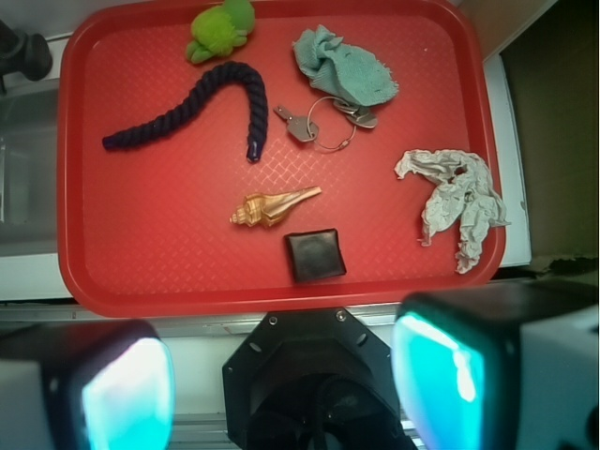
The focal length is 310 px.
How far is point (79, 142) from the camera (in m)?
0.309
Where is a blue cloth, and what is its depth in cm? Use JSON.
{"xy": [343, 67], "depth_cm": 29.6}
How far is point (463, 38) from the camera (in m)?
0.315
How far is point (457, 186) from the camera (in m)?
0.294
